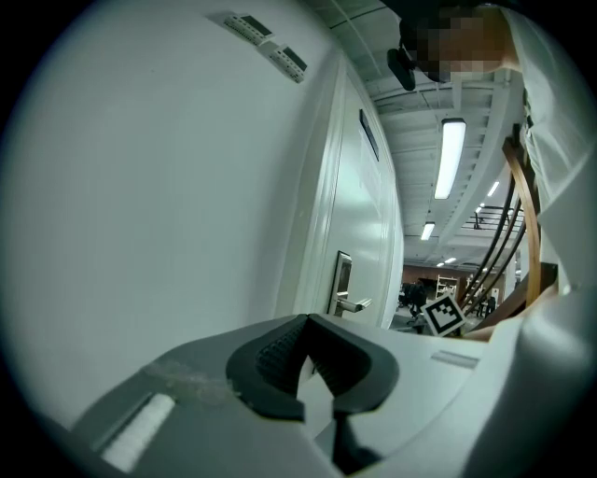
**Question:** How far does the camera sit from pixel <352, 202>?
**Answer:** 39.2 cm from the camera.

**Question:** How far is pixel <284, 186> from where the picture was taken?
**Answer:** Close to 19.1 cm.

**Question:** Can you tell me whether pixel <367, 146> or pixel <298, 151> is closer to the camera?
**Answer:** Closer: pixel <298, 151>

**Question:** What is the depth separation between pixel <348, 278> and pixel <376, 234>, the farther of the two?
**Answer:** My estimate is 27.6 cm.

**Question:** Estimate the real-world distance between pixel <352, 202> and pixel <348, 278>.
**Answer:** They're about 22.0 cm apart.

